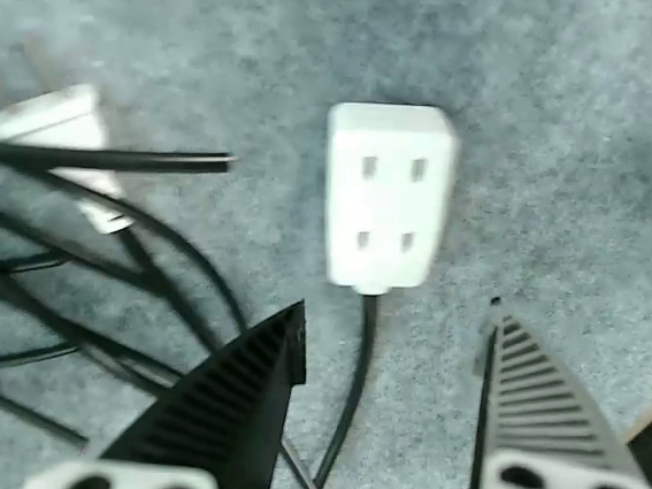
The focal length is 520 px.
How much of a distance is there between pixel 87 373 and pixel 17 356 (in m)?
0.023

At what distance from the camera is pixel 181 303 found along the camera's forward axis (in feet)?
0.557

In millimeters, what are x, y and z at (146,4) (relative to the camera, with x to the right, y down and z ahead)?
(-42, -56, 123)

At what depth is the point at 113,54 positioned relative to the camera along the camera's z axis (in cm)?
13.0

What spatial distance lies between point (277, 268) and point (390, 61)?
0.072 m

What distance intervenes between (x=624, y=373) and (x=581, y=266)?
0.057 m

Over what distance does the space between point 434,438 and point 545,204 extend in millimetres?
111

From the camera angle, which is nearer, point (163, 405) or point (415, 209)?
point (163, 405)

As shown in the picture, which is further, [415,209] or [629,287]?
[629,287]

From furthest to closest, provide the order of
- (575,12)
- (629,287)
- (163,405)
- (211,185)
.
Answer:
(629,287), (211,185), (575,12), (163,405)

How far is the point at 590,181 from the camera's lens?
15.1 centimetres

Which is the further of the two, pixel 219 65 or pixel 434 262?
pixel 434 262

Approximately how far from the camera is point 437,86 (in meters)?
0.135

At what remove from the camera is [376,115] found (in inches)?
5.09

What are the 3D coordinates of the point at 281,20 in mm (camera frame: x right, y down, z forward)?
(-11, -54, 125)

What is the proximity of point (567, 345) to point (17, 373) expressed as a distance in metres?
0.197

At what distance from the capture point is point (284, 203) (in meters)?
0.154

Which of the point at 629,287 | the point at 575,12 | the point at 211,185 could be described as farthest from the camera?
the point at 629,287

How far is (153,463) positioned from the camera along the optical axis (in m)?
0.079

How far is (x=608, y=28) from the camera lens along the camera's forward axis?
12.8cm

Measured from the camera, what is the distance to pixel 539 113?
0.139m

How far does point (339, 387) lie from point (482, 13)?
13.5 centimetres

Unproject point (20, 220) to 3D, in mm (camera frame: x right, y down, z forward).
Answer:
(-89, -7, 154)
